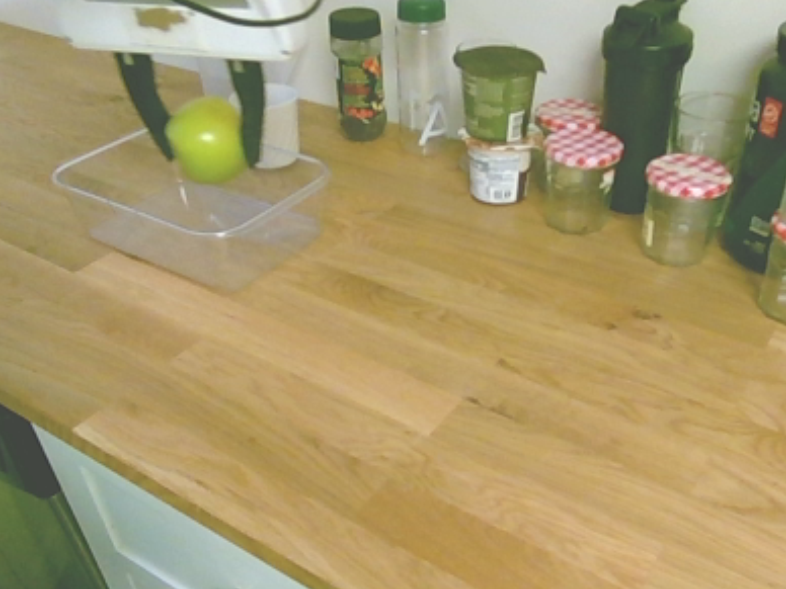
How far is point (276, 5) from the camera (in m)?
0.574
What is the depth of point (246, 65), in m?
0.623
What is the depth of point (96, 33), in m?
0.627
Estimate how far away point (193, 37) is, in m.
0.610
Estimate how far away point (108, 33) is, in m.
0.624
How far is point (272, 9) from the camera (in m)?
0.576
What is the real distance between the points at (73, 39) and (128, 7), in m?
0.064
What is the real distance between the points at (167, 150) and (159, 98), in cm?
4.5
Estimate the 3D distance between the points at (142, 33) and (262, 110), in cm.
10.5
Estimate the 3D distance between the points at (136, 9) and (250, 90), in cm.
9.9
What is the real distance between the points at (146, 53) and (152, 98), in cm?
3.5
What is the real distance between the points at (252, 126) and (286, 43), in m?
0.087
